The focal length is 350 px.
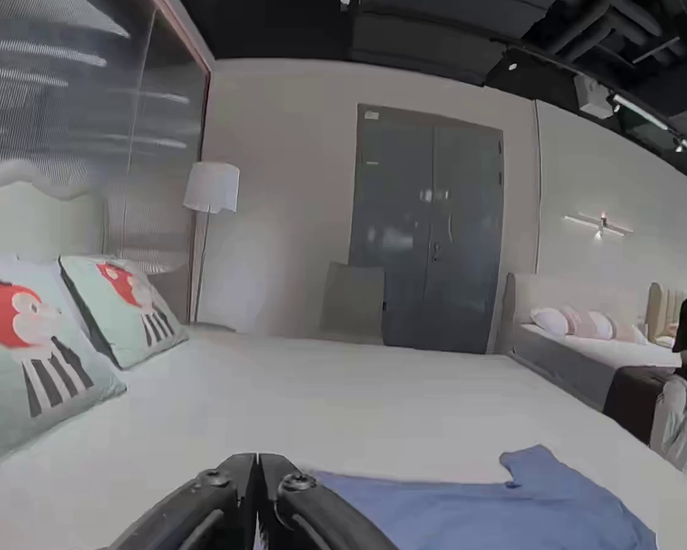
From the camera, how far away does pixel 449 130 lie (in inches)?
120.64

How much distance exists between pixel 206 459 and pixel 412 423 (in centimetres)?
47.5

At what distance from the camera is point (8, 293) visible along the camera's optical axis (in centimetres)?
46.6

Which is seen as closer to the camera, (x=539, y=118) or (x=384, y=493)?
(x=384, y=493)

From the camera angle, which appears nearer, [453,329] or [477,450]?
[477,450]

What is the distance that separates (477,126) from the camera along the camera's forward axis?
3089 millimetres

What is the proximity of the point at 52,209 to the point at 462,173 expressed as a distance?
3111mm

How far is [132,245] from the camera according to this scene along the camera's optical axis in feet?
5.71

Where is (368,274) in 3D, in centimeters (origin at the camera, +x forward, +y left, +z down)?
(222.0, -16.0, -0.5)

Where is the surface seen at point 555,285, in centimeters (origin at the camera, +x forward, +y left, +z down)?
(302.4, -205.4, 4.7)

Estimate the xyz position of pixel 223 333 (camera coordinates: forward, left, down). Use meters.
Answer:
(1.374, 0.497, 0.241)

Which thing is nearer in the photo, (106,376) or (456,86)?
(106,376)

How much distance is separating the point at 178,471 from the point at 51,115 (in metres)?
1.39

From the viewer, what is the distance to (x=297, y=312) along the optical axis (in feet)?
9.80

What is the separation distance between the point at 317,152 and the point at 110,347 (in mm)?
2546

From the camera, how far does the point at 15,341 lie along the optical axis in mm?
430

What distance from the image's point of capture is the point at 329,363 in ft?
3.79

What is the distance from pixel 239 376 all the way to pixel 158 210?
1661 millimetres

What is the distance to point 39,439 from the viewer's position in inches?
15.48

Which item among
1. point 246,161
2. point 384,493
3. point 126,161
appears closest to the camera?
point 384,493

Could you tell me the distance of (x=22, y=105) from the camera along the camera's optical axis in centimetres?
76.6

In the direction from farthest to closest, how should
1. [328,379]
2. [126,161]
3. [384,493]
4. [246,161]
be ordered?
[246,161], [126,161], [328,379], [384,493]

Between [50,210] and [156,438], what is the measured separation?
40.90 inches
